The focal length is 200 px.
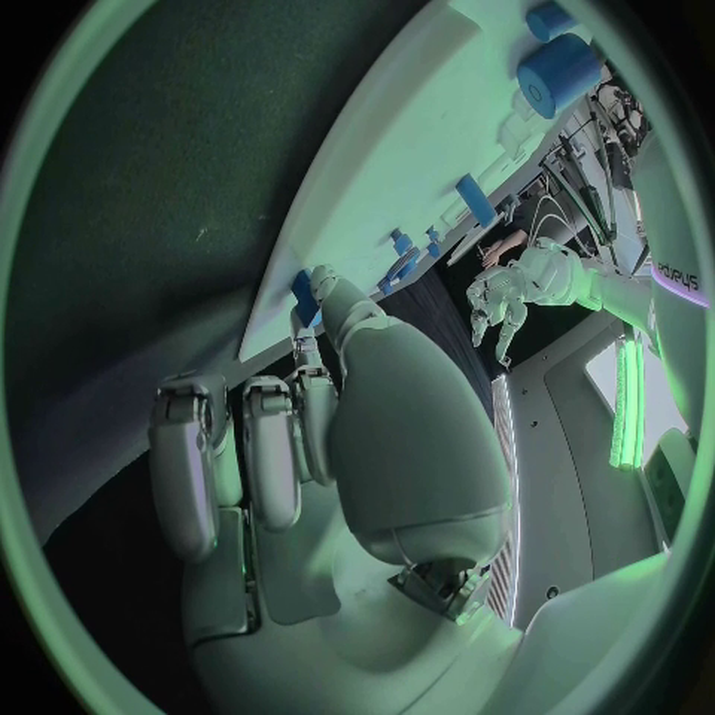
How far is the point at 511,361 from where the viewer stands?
8.158 feet

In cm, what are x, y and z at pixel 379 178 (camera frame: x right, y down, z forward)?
(1.3, -6.6, 7.8)

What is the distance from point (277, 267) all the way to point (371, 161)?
0.212 ft

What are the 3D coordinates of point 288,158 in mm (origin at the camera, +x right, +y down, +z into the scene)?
(-25, -62, 61)

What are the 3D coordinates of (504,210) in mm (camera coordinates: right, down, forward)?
(1129, -869, 1082)

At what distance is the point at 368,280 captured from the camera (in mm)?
260

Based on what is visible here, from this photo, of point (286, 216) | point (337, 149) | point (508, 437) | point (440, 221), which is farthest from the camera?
point (508, 437)

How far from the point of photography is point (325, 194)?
75 millimetres

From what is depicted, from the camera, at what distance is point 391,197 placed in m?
0.102

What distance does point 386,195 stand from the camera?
9.7 centimetres

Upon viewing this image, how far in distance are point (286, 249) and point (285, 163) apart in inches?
1.44

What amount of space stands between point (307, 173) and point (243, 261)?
0.049 metres

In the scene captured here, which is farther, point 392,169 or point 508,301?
point 508,301

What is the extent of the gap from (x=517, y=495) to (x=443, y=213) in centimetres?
208.4

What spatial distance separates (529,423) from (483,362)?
3.602 ft

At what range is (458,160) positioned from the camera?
0.329ft

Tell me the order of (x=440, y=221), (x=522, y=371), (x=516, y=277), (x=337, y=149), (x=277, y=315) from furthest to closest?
(x=522, y=371) > (x=516, y=277) > (x=440, y=221) > (x=277, y=315) > (x=337, y=149)

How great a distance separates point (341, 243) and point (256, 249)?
0.168 feet

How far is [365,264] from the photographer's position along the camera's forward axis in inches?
7.46

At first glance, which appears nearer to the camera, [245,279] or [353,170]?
[353,170]

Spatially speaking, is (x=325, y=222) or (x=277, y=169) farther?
(x=325, y=222)

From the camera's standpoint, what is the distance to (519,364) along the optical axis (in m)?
2.444

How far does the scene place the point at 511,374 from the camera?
8.153 feet
